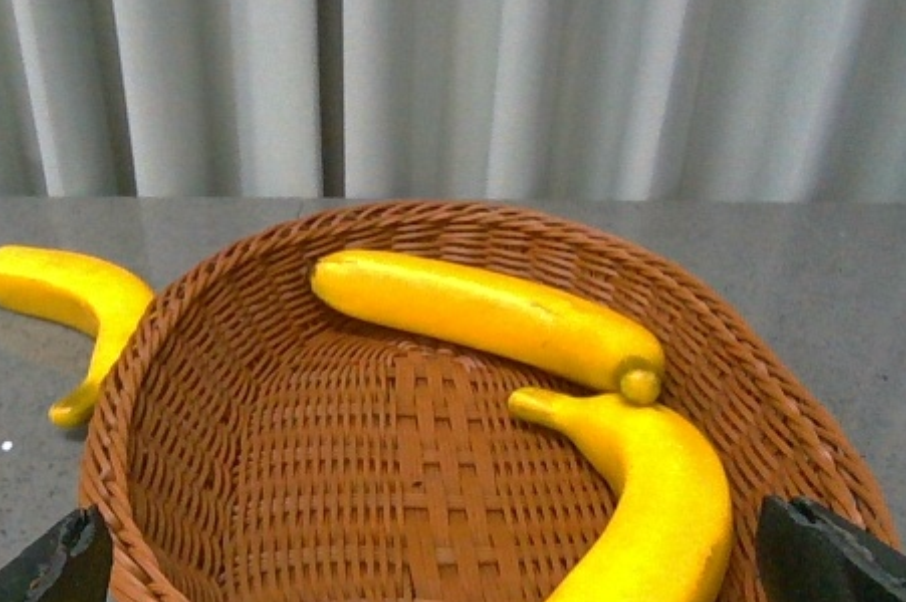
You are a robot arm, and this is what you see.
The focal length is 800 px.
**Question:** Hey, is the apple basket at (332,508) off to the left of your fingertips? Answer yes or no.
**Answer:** Yes

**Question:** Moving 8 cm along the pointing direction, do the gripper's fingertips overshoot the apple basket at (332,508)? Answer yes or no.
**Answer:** No

